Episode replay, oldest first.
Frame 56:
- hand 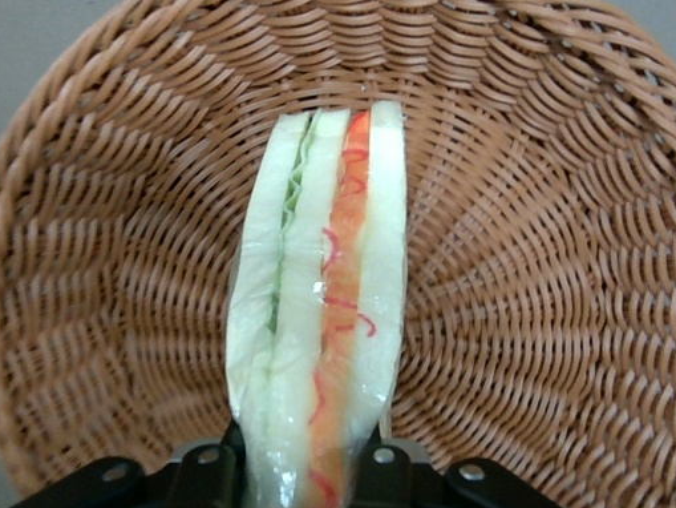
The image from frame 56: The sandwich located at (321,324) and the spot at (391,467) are 4.5 cm apart.
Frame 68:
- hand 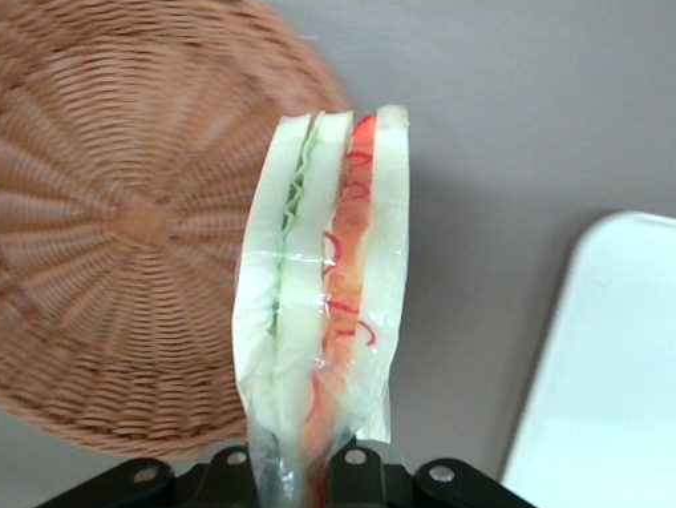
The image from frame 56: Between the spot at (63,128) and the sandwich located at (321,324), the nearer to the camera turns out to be the sandwich located at (321,324).
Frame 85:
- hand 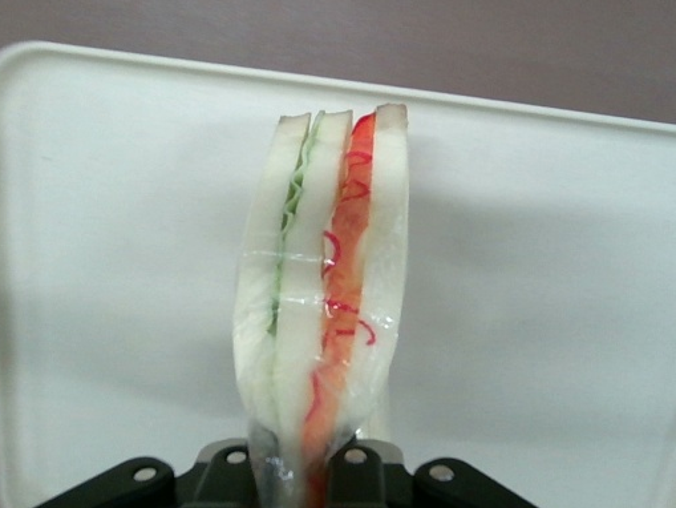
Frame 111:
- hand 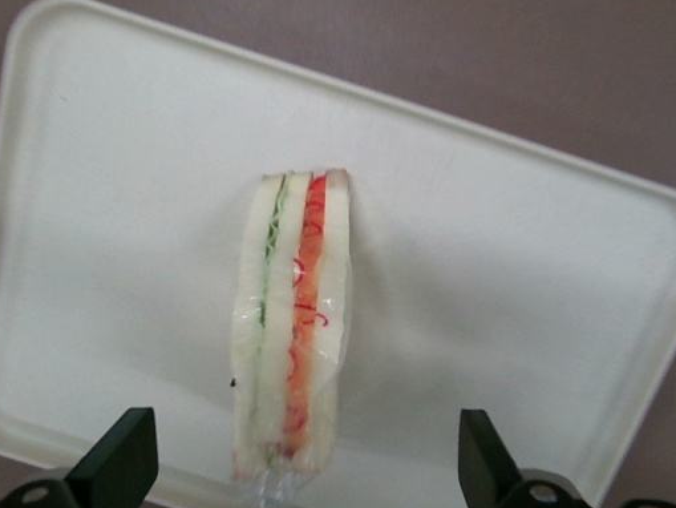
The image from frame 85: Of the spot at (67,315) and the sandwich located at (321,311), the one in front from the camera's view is the sandwich located at (321,311).
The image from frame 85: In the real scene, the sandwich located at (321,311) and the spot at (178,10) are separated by 17.1 cm, point to point.
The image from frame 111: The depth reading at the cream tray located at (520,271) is 27.7 cm.
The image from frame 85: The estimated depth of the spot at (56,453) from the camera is 28.7 cm.
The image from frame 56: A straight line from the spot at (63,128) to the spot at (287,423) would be 13.0 cm long.
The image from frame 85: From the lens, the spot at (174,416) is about 28.0 cm away.
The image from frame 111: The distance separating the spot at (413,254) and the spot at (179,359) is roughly 14.9 cm.
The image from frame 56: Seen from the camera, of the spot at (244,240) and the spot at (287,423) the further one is the spot at (244,240).
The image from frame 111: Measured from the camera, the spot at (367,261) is 28.2 cm away.
